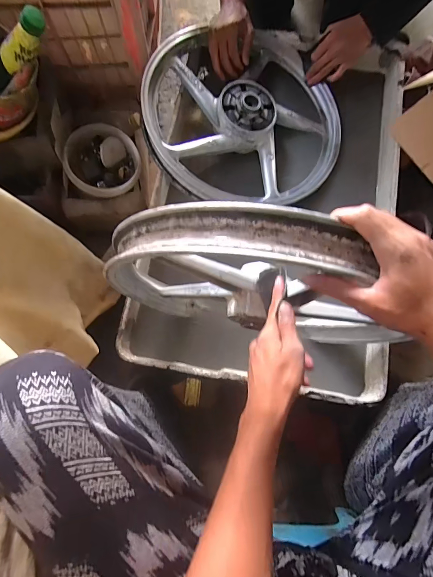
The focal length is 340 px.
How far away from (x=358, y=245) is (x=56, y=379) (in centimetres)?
29.3

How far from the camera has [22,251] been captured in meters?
0.550

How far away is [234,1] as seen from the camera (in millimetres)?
724

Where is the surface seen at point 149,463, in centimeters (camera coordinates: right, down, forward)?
(-6.7, 17.4, 33.7)

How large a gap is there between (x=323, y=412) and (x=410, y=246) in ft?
1.724

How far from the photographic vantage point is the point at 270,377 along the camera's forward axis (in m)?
0.382

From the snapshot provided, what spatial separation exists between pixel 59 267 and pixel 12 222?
0.403 feet

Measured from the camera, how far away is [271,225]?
0.311 m

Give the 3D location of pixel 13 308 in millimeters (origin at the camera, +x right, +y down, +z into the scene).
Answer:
(-326, 32, 547)

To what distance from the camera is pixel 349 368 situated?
0.664m

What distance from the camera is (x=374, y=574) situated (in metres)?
0.380

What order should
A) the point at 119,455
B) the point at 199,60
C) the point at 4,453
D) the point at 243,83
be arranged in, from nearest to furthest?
the point at 4,453, the point at 119,455, the point at 243,83, the point at 199,60

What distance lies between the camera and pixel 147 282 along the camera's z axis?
58.4 centimetres

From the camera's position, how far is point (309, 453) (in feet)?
2.277

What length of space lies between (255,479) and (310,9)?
1.198m

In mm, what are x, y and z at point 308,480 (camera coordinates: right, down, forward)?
(183, 381, 673)

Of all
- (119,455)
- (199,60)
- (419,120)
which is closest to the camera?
(119,455)

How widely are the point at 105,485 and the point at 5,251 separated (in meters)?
0.390

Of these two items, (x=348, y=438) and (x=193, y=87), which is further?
(x=193, y=87)

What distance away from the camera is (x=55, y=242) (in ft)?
1.983

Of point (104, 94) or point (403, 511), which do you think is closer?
point (403, 511)

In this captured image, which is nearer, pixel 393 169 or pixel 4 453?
pixel 4 453

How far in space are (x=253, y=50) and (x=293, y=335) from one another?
0.729m
